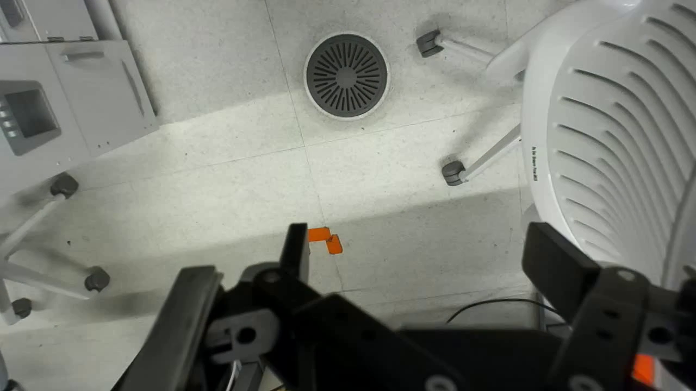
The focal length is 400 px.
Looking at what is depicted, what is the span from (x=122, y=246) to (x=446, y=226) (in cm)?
112.4

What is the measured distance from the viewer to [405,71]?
111.3 cm

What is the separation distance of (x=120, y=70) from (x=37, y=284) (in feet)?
2.717

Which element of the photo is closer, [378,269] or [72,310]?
[378,269]

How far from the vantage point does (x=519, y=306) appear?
4.434 ft

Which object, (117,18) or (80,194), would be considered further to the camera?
(80,194)

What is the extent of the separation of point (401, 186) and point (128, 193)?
906mm

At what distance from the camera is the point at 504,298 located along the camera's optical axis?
1.348m

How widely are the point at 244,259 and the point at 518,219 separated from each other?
0.912 m

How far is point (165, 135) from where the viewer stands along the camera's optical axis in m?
1.250

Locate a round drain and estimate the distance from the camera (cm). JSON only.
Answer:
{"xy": [346, 76], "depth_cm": 112.8}

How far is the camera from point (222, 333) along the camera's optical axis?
0.326 feet

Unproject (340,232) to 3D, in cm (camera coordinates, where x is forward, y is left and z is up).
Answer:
(131.5, 2.1, -12.1)

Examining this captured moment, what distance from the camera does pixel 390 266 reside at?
1.345 m

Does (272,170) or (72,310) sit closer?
(272,170)

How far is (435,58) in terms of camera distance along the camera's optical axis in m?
1.093

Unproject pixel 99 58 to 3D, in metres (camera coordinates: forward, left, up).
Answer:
(0.977, 0.607, 0.335)

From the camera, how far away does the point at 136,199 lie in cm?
134.3
